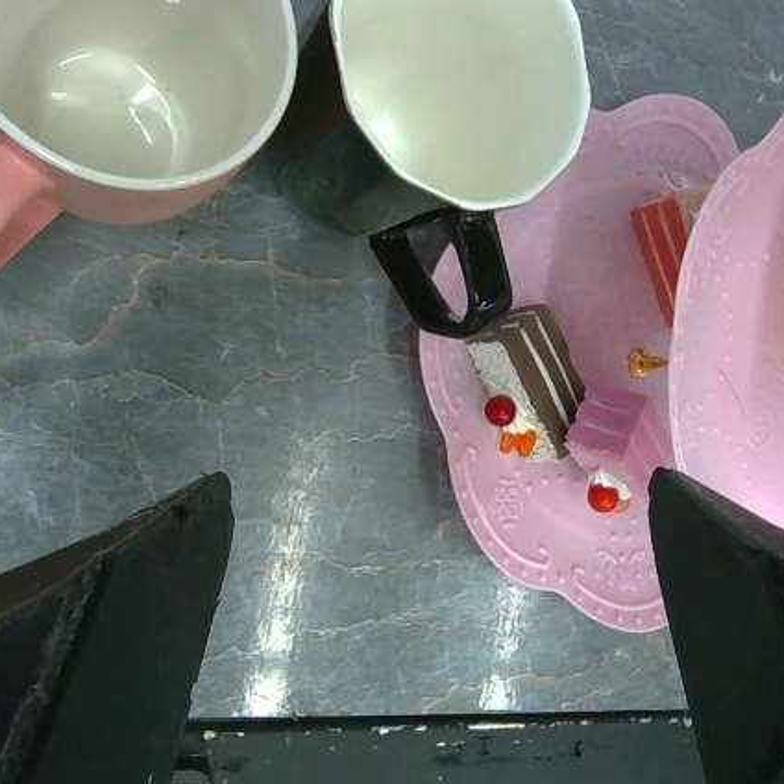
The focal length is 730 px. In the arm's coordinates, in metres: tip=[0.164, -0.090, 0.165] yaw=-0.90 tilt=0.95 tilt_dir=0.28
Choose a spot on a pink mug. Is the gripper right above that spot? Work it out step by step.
Pink mug: pixel (126, 80)
Going straight down, the gripper lands at: (254, 445)
Error right in the image: about -0.048 m
Error up in the image: about 0.133 m
Image right, in the arm's axes = (cos(yaw), sin(yaw)) = (cos(-0.90), sin(-0.90)) = (0.622, -0.783)
Image up, in the arm's axes = (-sin(yaw), cos(yaw)) = (0.783, 0.622)
Move = error right * image right + error up * image up = -0.048 * (0.622, -0.783) + 0.133 * (0.783, 0.622) = (0.074, 0.120) m
New position = tip + move = (0.164, -0.090) + (0.074, 0.120) = (0.238, 0.030) m
Distance to move = sqrt(0.074^2 + 0.120^2) = 0.141 m
Lined up (within 0.02 m)? 0.141 >= 0.02, so no
